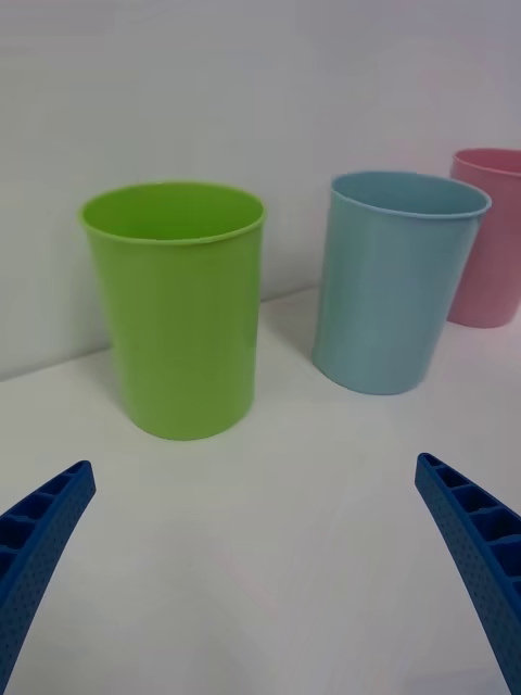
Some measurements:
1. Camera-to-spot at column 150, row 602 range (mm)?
about 317 mm
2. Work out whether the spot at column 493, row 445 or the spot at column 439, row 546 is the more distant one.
the spot at column 493, row 445
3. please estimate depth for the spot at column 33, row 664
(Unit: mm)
about 285 mm
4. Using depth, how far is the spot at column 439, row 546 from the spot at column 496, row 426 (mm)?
about 182 mm
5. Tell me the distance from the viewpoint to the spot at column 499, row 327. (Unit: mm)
about 645 mm
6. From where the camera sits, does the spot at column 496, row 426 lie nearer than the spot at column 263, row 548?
no
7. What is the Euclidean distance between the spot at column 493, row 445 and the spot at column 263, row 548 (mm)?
about 271 mm
